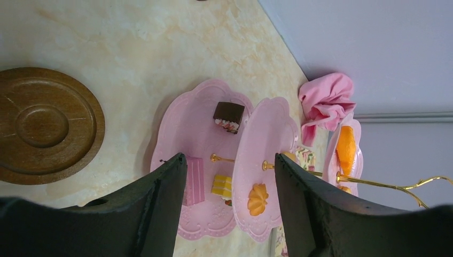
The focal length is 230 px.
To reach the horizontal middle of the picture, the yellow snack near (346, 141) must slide left.
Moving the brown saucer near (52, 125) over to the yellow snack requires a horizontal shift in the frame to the right.
